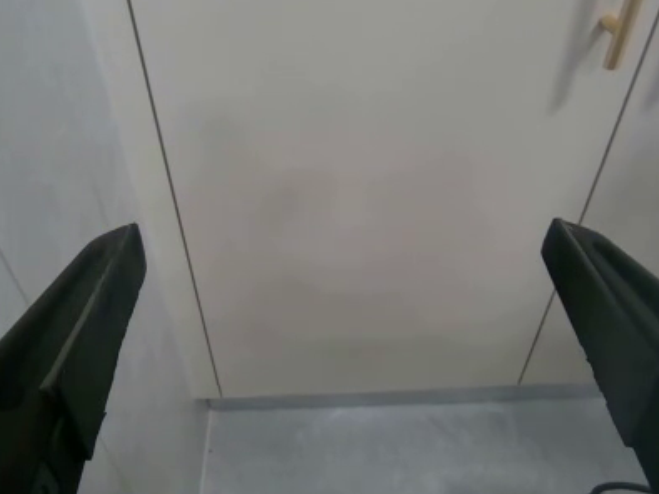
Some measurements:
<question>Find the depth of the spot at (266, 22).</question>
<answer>41.6 cm</answer>
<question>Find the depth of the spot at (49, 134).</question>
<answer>35.1 cm</answer>
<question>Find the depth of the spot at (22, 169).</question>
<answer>31.9 cm</answer>
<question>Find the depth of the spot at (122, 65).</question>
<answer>43.1 cm</answer>
